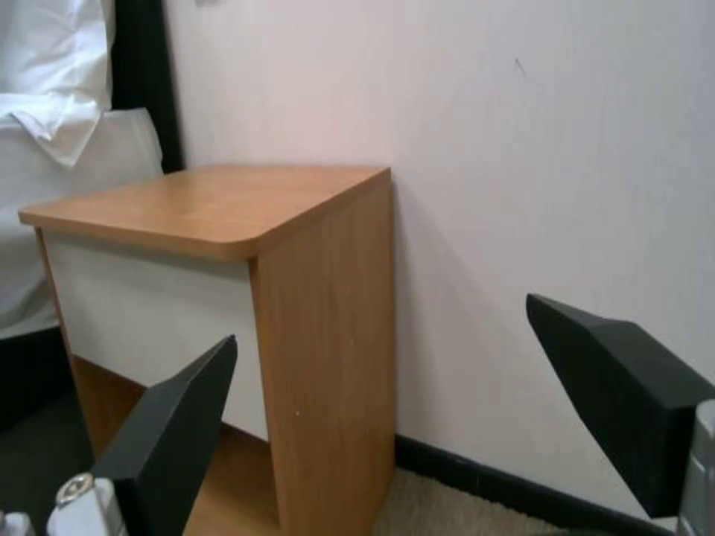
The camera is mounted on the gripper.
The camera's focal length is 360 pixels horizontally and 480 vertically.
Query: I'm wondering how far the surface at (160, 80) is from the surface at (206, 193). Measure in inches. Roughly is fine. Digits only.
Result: 14
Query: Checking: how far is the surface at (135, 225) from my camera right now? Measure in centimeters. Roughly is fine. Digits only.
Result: 35
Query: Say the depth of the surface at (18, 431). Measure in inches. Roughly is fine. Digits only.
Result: 21
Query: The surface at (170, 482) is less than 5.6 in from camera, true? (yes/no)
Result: yes
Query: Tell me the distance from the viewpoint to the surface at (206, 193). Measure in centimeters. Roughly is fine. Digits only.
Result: 47
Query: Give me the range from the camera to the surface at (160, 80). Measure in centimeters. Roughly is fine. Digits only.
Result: 70
